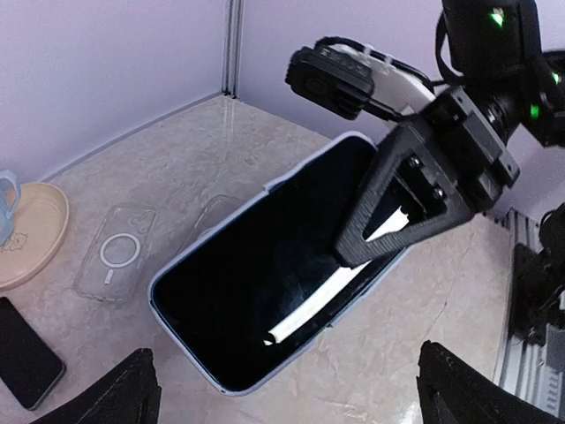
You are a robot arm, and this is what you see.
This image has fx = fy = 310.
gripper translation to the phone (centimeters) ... left: 25.7 / down: 15.2 / forward: 6.2
